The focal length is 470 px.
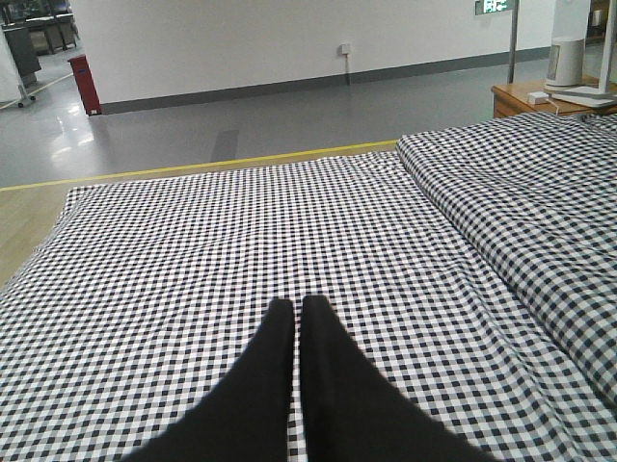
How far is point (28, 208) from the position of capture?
9.685ft

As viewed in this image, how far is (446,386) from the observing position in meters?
0.658

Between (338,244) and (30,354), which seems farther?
(338,244)

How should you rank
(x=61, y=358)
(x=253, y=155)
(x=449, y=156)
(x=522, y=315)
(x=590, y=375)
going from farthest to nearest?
(x=253, y=155) → (x=449, y=156) → (x=61, y=358) → (x=522, y=315) → (x=590, y=375)

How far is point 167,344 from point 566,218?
744 mm

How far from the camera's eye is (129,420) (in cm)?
68.6

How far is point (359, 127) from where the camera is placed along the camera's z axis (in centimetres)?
346.4

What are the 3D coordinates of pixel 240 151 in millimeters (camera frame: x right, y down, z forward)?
(-397, -415, 3352)

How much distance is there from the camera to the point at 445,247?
3.162 ft

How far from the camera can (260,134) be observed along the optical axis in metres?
3.650

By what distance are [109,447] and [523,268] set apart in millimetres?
674

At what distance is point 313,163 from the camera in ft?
4.870

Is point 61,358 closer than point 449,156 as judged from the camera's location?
Yes

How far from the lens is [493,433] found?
58.6 cm

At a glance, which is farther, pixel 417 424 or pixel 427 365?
pixel 427 365

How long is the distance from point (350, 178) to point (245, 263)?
46.6cm

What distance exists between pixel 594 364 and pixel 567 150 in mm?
657

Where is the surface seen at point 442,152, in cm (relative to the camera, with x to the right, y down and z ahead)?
(39.1, -15.5, 127.5)

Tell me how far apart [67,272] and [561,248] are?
1005 millimetres

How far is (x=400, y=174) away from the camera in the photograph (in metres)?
1.321

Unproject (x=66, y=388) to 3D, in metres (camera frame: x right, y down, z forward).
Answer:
(-0.364, 0.282, 0.758)

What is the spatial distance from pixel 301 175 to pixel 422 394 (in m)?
0.851

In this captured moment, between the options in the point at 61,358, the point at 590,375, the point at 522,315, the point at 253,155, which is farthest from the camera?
the point at 253,155
